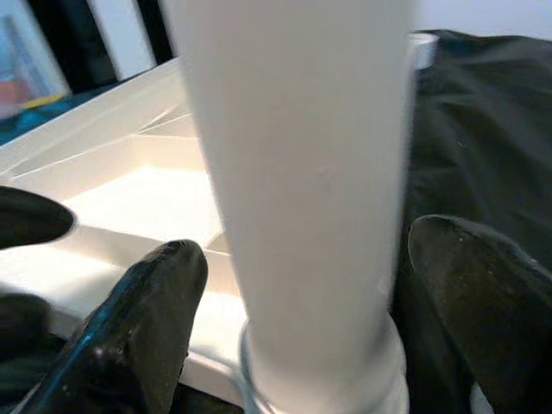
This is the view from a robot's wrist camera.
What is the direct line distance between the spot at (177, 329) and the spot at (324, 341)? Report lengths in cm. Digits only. 3.6
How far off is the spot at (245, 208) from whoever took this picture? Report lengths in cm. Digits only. 7.1
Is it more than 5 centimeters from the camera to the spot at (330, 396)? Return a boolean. True
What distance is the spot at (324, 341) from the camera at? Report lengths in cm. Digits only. 8.7
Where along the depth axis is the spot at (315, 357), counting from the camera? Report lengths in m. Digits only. 0.091
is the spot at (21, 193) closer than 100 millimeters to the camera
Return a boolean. False
